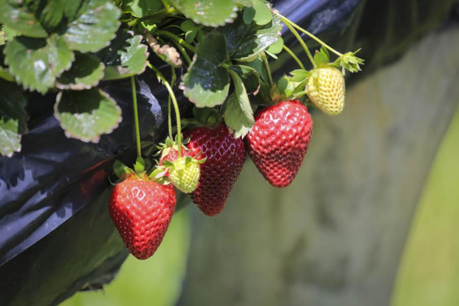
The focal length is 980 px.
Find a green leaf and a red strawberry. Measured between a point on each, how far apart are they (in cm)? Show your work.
Green leaf: at (208, 73), depth ≈ 48.4 cm
Red strawberry: at (215, 165), depth ≈ 53.5 cm
Gap across the image ≈ 4.6 cm
Depth gap = 53.5 − 48.4 = 5.1 cm
Distance = √(gap across the image² + depth gap²) = √(4.6² + 5.1²) = 6.9 cm
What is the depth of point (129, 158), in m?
0.532
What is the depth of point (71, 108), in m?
0.458
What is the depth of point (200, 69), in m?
0.481
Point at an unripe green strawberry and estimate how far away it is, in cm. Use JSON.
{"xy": [327, 90], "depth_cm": 54.2}
